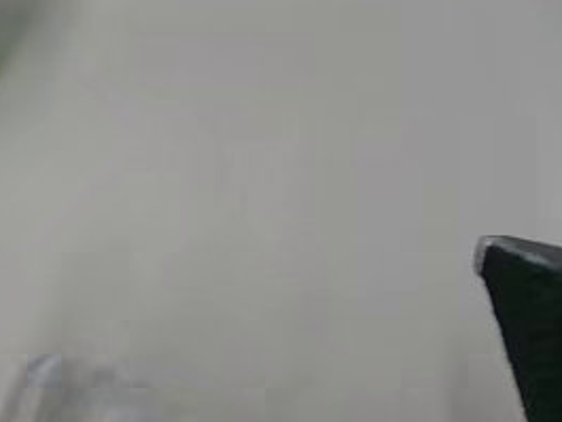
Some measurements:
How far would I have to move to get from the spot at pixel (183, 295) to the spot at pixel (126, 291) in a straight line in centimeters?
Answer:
1.1
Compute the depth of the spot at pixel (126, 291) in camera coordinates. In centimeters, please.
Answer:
15.2
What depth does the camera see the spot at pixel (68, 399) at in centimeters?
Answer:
13.3
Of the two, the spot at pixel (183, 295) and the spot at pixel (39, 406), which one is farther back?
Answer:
spot at pixel (183, 295)
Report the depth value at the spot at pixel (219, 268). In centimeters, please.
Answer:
15.8
